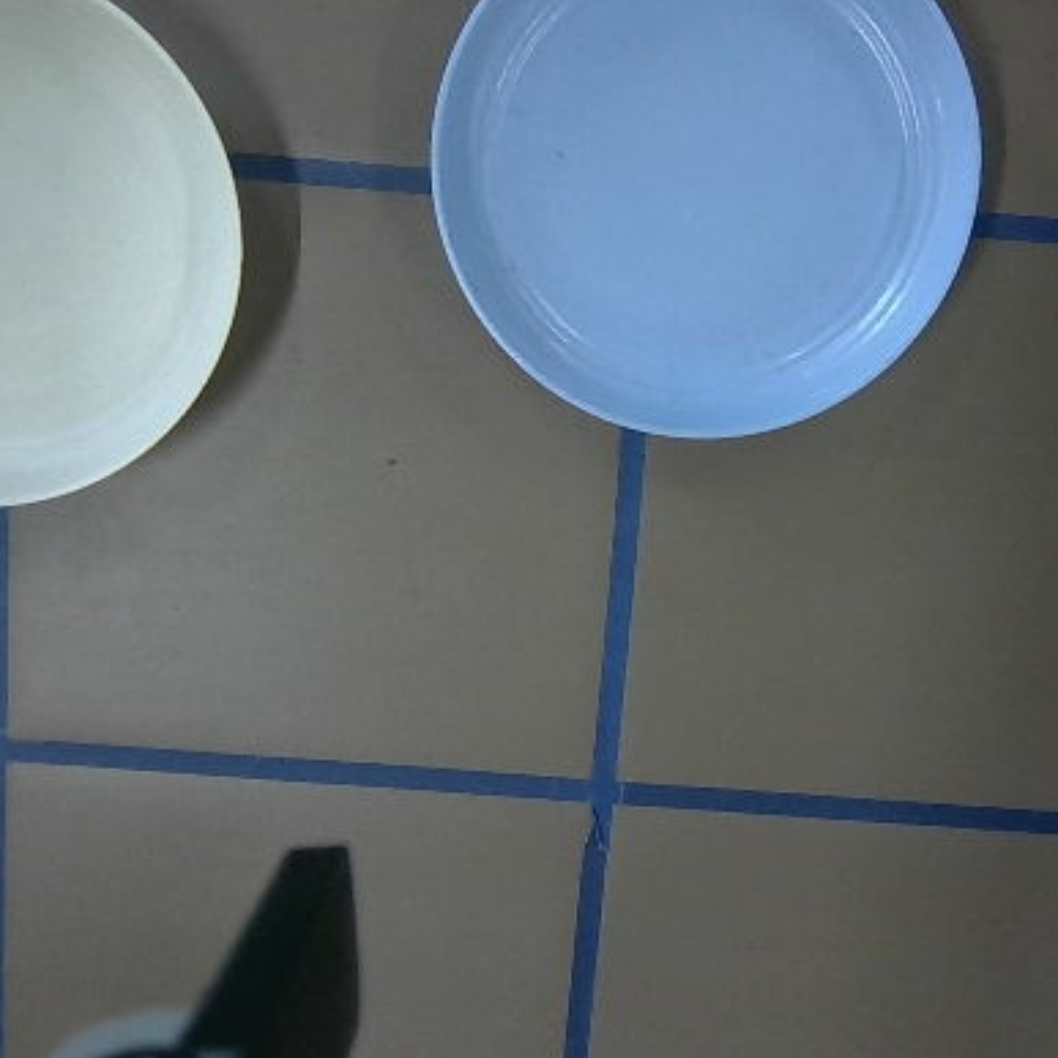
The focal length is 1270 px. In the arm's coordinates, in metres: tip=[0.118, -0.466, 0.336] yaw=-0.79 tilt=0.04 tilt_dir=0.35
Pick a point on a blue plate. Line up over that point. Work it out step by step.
Blue plate: at (709, 124)
Spot straight below the gripper: (657, 492)
Gap right in the picture ≈ 0.021 m
Gap up in the picture ≈ 0.142 m
Picture right, in the arm's axes = (cos(yaw), sin(yaw)) = (cos(-0.79), sin(-0.79)) = (0.704, -0.710)
Picture up, in the arm's axes = (-sin(yaw), cos(yaw)) = (0.710, 0.704)
Move = gap right × picture right + gap up × picture up = 0.021 × (0.704, -0.710) + 0.142 × (0.710, 0.704) = (0.116, 0.085) m
New position = tip + move = (0.118, -0.466) + (0.116, 0.085) = (0.234, -0.381) m
Length of the move = √(0.116² + 0.085²) = 0.144 m
Lined up already (within 0.02 m)? 0.144 ≥ 0.02, so no
